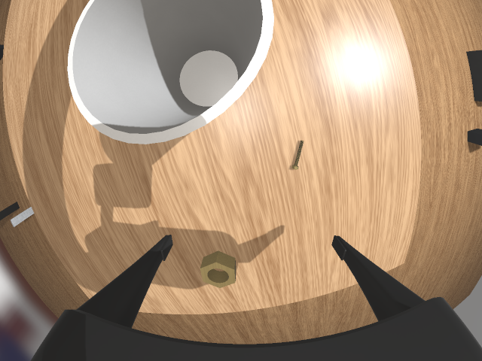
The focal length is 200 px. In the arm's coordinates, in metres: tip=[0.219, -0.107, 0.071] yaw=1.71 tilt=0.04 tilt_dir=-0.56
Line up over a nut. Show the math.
Nut: at (218, 275)
Where the gripper would land: (253, 210)
Gap right in the picture ≈ -0.032 m
Gap up in the picture ≈ -0.074 m
Picture right, in the arm's axes = (cos(yaw), sin(yaw)) = (cos(1.71), sin(1.71)) = (-0.139, 0.990)
Picture up, in the arm's axes = (-sin(yaw), cos(yaw)) = (-0.990, -0.139)
Move = gap right * picture right + gap up * picture up = -0.032 * (-0.139, 0.990) + (-0.074) * (-0.990, -0.139) = (0.078, -0.021) m
Target = tip + move = (0.219, -0.107) + (0.078, -0.021) = (0.297, -0.128) m
Length of the move = sqrt(0.078^2 + (-0.021)^2) = 0.081 m
Lined up already (within 0.02 m)? 0.081 >= 0.02, so no
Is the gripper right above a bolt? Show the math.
Bolt: at (297, 156)
Where the gripper would land: (253, 210)
Gap right in the picture ≈ 0.032 m
Gap up in the picture ≈ 0.048 m
Picture right, in the arm's axes = (cos(yaw), sin(yaw)) = (cos(1.71), sin(1.71)) = (-0.139, 0.990)
Picture up, in the arm's axes = (-sin(yaw), cos(yaw)) = (-0.990, -0.139)
Move = gap right * picture right + gap up * picture up = 0.032 * (-0.139, 0.990) + 0.048 * (-0.990, -0.139) = (-0.052, 0.025) m
Target = tip + move = (0.219, -0.107) + (-0.052, 0.025) = (0.167, -0.082) m
Length of the move = sqrt((-0.052)^2 + 0.025^2) = 0.058 m
Lined up (within 0.02 m)? 0.058 >= 0.02, so no
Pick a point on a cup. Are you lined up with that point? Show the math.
Cup: at (164, 63)
Where the gripper would land: (253, 210)
Gap right in the picture ≈ -0.059 m
Gap up in the picture ≈ 0.112 m
Picture right, in the arm's axes = (cos(yaw), sin(yaw)) = (cos(1.71), sin(1.71)) = (-0.139, 0.990)
Picture up, in the arm's axes = (-sin(yaw), cos(yaw)) = (-0.990, -0.139)
Move = gap right * picture right + gap up * picture up = -0.059 * (-0.139, 0.990) + 0.112 * (-0.990, -0.139) = (-0.103, -0.074) m
Target = tip + move = (0.219, -0.107) + (-0.103, -0.074) = (0.116, -0.181) m
Length of the move = sqrt((-0.103)^2 + (-0.074)^2) = 0.127 m
Lined up (within 0.02 m)? 0.127 >= 0.02, so no
